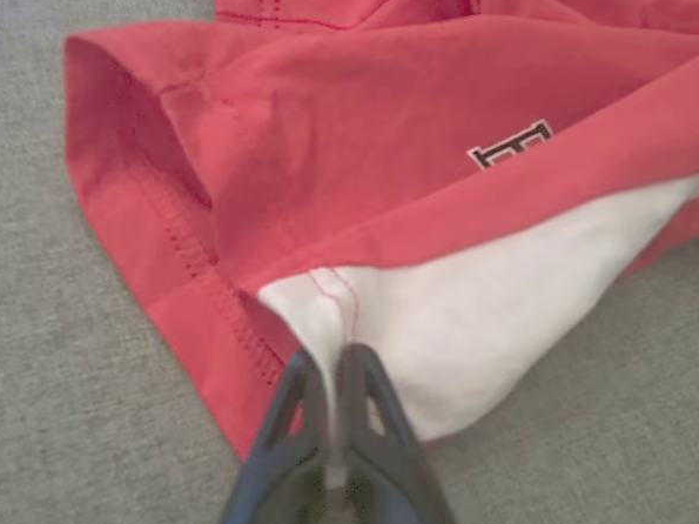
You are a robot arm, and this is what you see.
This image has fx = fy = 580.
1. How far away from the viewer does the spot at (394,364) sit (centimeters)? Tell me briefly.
Somewhere near 10.7 cm.
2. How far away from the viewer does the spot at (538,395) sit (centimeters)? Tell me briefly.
Somewhere near 13.2 cm.
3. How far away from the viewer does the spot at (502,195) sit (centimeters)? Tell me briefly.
Somewhere near 12.8 cm.
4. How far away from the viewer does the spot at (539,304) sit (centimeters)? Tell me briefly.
Somewhere near 11.6 cm.
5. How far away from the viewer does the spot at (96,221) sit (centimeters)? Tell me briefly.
Somewhere near 12.2 cm.
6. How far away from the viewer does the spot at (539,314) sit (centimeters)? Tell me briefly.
Somewhere near 11.5 cm.
